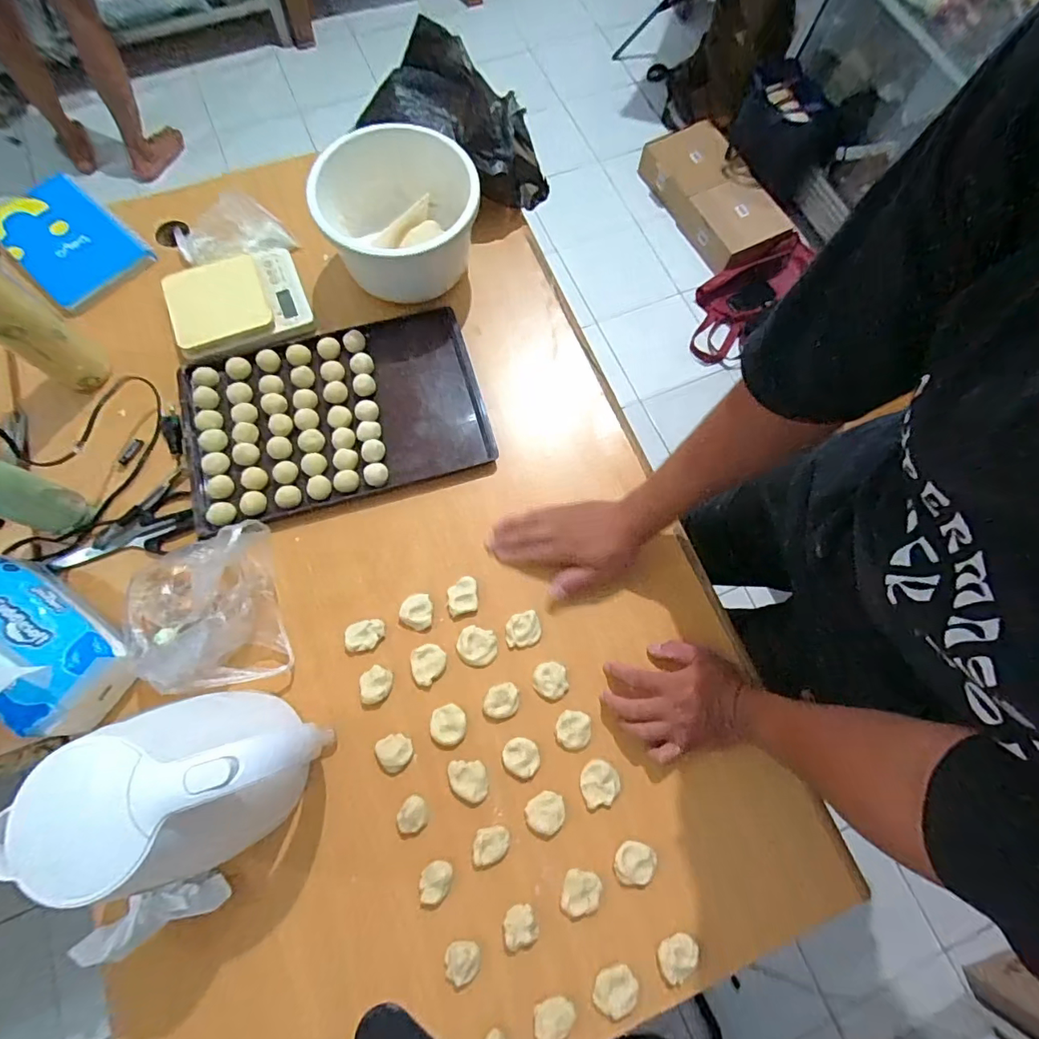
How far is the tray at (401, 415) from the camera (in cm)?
66.5
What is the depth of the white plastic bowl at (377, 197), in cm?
67.6
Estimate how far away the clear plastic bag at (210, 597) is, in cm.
55.5
